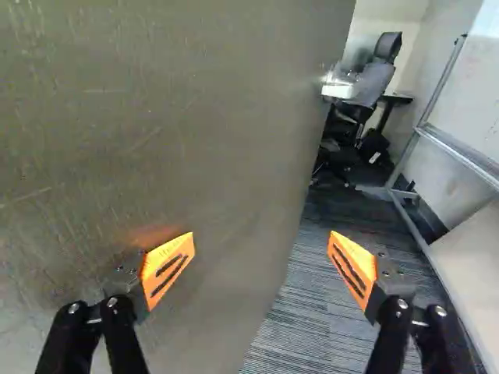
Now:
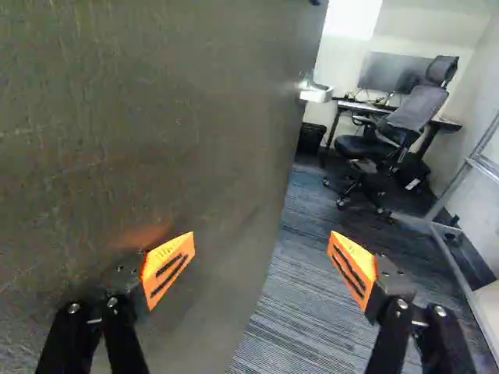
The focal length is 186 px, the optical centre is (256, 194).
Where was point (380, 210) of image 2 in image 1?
[346, 185]
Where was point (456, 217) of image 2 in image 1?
[413, 183]
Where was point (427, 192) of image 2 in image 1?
[387, 163]
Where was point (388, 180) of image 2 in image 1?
[352, 156]
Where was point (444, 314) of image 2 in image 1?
on the gripper
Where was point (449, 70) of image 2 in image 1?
[394, 45]
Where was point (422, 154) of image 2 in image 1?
[381, 129]
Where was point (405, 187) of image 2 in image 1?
[369, 161]
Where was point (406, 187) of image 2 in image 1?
[369, 161]
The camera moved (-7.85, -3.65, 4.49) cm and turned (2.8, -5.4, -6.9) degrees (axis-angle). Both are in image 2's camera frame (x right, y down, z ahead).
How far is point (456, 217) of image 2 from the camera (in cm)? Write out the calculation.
Same point in image 1: (413, 183)
Lens distortion: too large to triangulate
Estimated depth ≈ 158.4 cm
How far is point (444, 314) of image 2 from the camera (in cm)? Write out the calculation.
Same point in image 1: it moves with the camera, so can't triangulate
Estimated depth ≈ 9.5 cm
